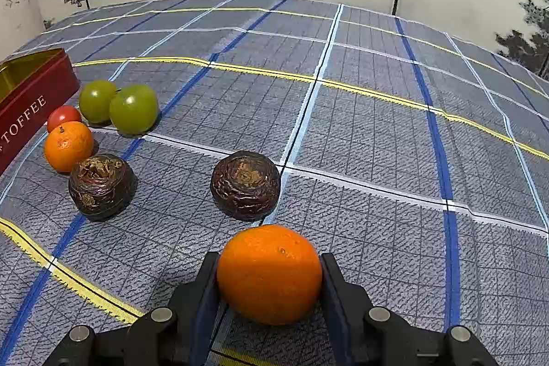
In this image, is the dark fruit at column 246, row 180 narrower than 70 millimeters? (yes/no) yes
How far are the dark fruit at column 246, row 180 and the small red tomato at column 64, row 114 from each other in mm? Digits only. 159
What's the camera's distance to the dark fruit at column 246, row 180 in mm? Digits only. 134
So how far away from us is the small red tomato at column 64, row 114 in this picture in mm? Digits only. 170
